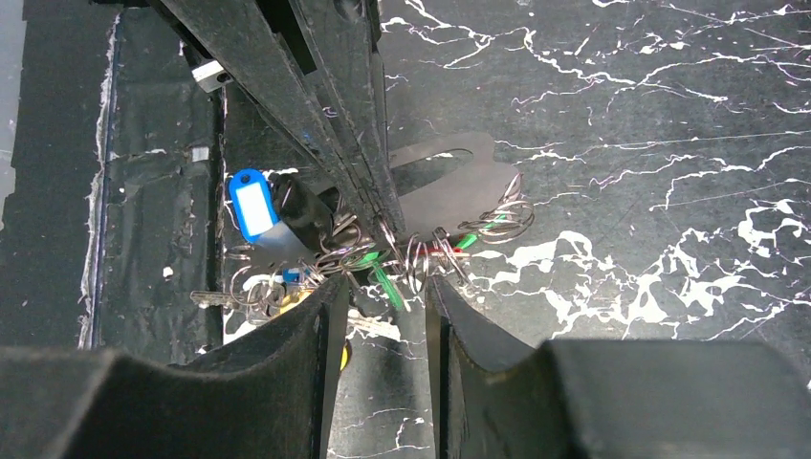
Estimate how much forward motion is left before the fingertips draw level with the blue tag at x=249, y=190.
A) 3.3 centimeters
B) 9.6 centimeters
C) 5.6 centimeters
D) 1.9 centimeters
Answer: B
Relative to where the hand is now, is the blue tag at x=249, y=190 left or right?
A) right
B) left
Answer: B
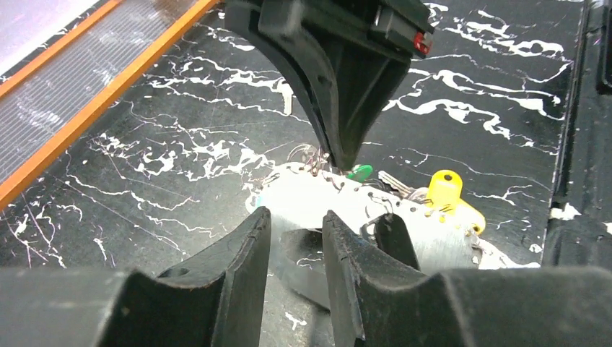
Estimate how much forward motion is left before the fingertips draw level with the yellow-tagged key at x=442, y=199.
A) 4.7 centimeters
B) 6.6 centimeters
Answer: A
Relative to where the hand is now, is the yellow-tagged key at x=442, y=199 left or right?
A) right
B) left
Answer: A
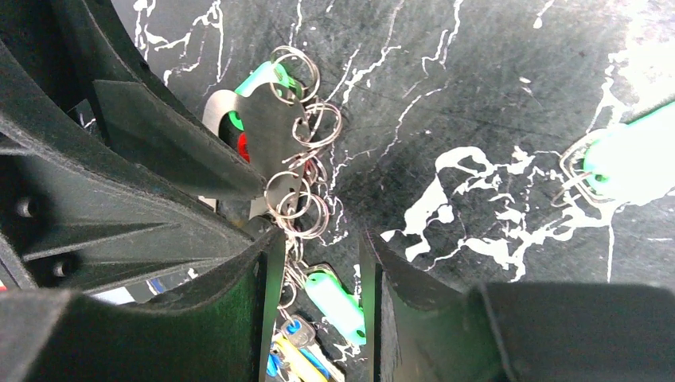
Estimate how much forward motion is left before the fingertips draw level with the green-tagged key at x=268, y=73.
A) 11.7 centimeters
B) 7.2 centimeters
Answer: B
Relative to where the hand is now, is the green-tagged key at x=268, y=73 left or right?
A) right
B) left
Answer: B
